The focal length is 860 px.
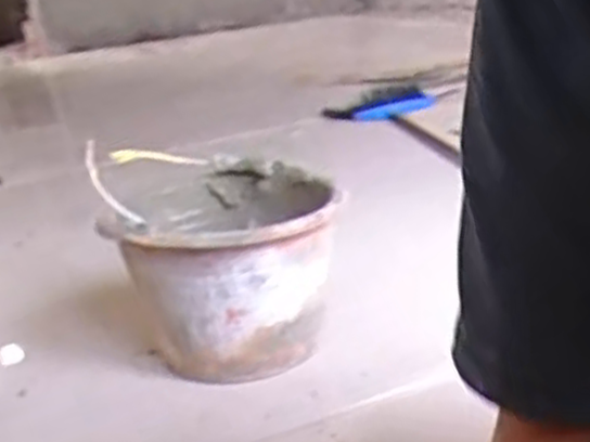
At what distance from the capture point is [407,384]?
89.9 centimetres

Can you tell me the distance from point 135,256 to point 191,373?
0.163m

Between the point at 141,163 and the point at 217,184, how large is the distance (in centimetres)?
9.7

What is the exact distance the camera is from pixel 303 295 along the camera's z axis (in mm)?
937

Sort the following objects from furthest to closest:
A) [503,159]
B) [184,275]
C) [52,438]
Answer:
[52,438] > [184,275] > [503,159]

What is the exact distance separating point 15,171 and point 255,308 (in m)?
1.284

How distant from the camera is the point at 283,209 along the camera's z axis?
3.700 ft

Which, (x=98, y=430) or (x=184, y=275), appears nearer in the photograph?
(x=184, y=275)

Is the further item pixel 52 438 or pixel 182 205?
pixel 182 205

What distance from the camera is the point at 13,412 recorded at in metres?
1.010

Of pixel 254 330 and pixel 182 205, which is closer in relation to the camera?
pixel 254 330

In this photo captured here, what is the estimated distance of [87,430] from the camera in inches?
39.63

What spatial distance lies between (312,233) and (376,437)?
0.220 meters

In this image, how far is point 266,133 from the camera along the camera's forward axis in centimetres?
244.6

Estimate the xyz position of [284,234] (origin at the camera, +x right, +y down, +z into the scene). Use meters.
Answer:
(-0.010, 0.015, 0.885)

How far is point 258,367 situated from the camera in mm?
966

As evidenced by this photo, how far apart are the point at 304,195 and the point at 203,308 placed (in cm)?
25.6

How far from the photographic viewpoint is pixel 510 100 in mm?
240

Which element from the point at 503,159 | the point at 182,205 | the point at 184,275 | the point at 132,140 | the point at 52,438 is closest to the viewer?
the point at 503,159

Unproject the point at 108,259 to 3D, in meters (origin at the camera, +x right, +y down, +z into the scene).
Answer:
(-0.355, 0.076, 1.687)

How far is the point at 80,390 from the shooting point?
3.349 ft

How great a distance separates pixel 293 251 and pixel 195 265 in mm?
101

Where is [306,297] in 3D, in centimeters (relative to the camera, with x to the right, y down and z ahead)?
(1.3, 8.4, 94.0)
